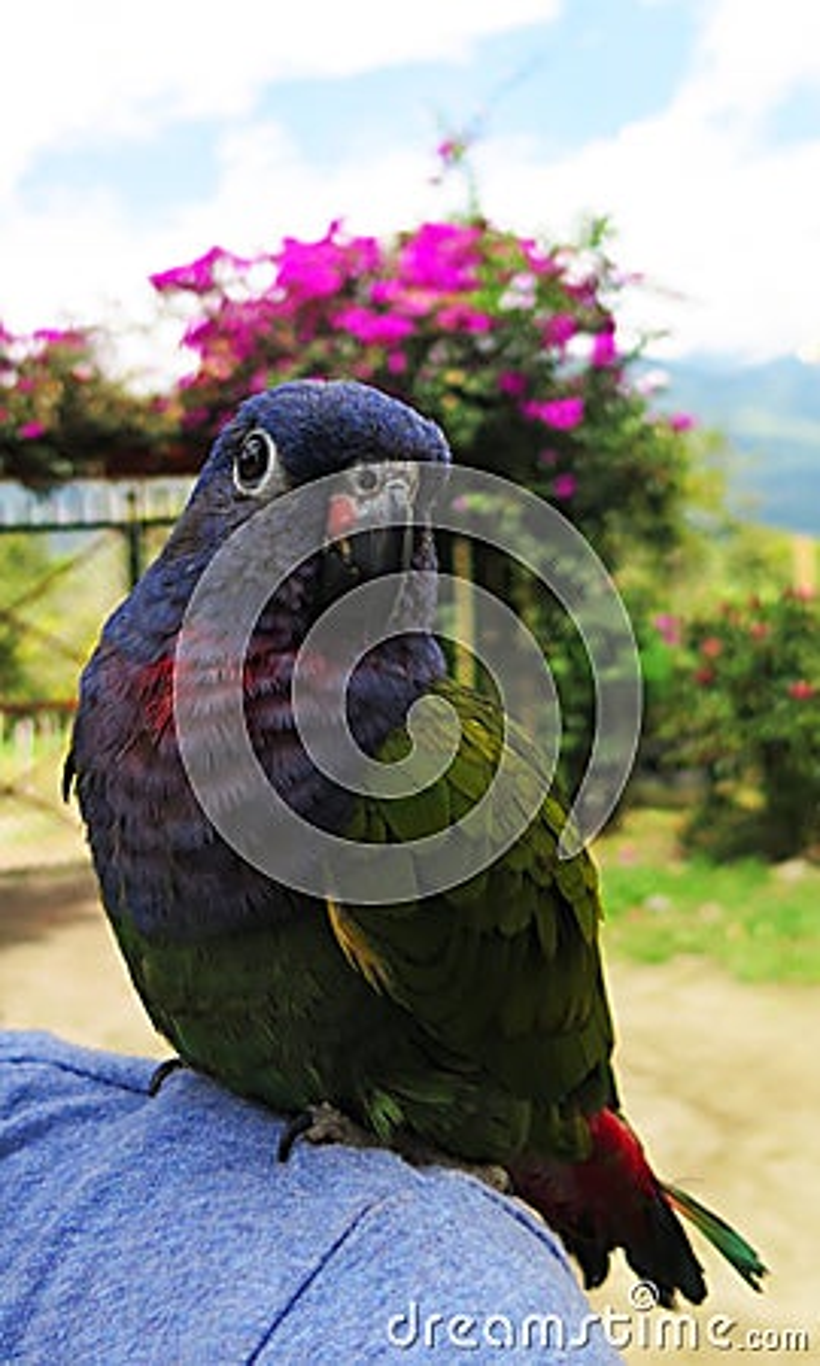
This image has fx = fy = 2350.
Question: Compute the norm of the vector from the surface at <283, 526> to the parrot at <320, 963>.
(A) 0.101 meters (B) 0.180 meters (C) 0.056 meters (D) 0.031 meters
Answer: (A) 0.101 meters

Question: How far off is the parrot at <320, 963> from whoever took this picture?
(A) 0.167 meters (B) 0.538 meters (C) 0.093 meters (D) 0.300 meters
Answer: (B) 0.538 meters

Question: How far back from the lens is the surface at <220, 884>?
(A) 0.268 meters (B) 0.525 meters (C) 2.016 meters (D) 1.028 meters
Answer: (B) 0.525 meters

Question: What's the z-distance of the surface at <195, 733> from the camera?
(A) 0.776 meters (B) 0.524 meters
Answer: (B) 0.524 meters

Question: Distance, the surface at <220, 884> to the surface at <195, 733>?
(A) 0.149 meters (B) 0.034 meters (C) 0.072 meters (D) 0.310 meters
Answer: (B) 0.034 meters

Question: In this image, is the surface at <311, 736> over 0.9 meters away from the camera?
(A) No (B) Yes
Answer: (A) No

